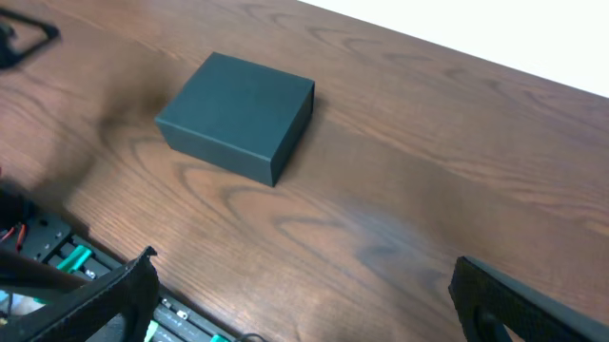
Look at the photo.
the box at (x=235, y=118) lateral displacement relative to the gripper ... 0.106 m left
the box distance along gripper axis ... 0.399 m
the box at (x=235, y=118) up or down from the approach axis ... down
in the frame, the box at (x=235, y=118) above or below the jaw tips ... above
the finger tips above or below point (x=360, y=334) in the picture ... above
